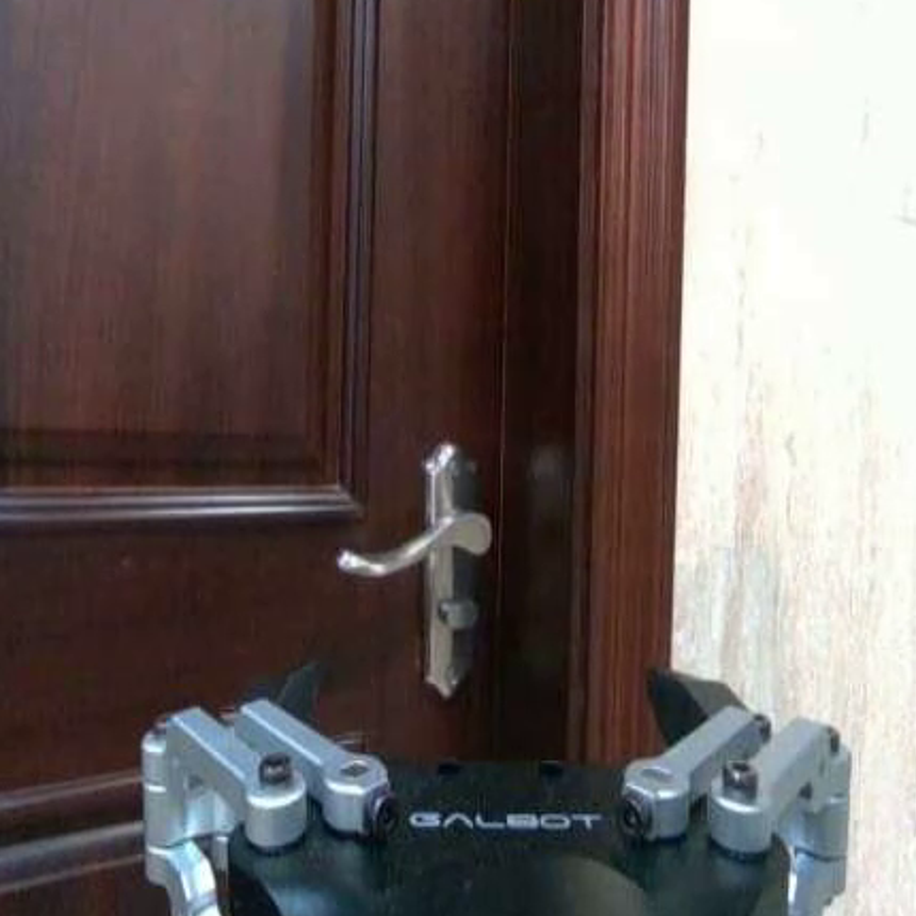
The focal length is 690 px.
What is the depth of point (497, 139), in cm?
55.6
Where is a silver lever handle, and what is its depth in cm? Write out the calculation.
Pixel: (465, 531)
Endpoints: (337, 563), (491, 528)
Size in pixels = sqrt((491 - 337)^2 + (563 - 528)^2) = 158 px
Real size ≈ 11.6 cm
Depth = focal length * real size / size in pixels = 690 * 11.6 / 158 = 50.7 cm
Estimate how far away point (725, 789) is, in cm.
12.6
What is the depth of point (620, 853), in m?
0.119
